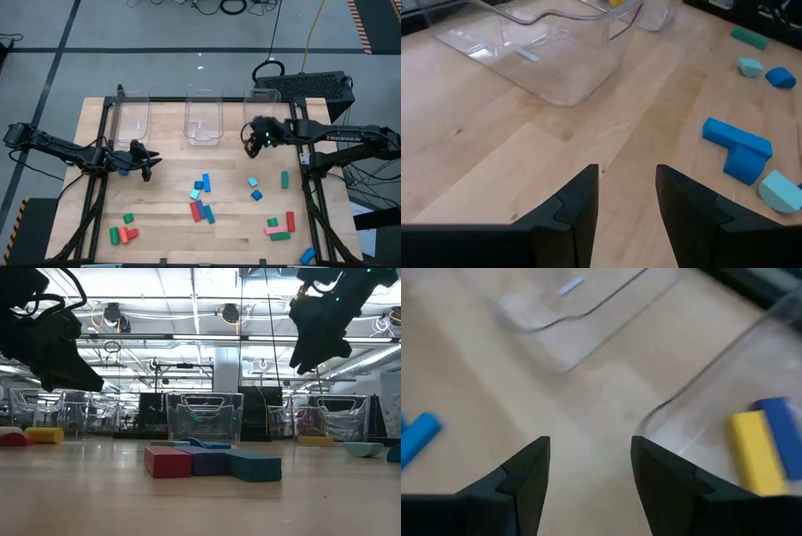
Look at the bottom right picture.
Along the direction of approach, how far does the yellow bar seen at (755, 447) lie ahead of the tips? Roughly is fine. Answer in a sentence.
Along where the gripper points, the separation between its tips and the yellow bar seen at (755, 447) is 9 cm.
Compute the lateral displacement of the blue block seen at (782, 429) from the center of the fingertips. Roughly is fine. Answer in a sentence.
Lining my fingers up with the blue block seen at (782, 429) takes a sideways move of 18 cm right.
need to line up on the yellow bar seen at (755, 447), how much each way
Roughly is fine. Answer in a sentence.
The planar move that aligns the end effector with the yellow bar seen at (755, 447) is 16 cm right and 6 cm down.
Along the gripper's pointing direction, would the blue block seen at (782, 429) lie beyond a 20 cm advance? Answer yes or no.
No.
